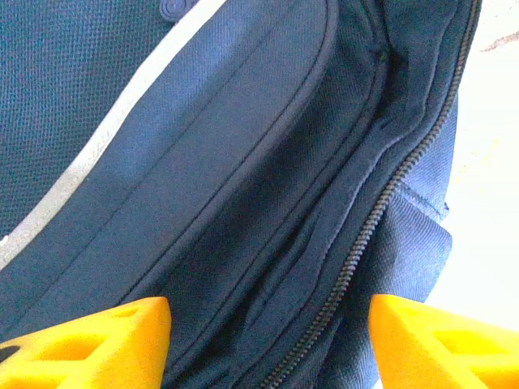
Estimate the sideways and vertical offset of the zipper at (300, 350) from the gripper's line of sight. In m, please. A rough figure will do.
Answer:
right by 0.01 m, then down by 0.01 m
